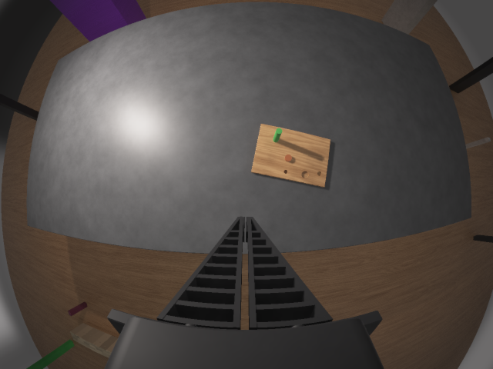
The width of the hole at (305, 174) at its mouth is 2 cm.
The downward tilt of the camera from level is 85°.
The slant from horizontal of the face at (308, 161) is 0°.
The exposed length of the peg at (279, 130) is 6 cm.
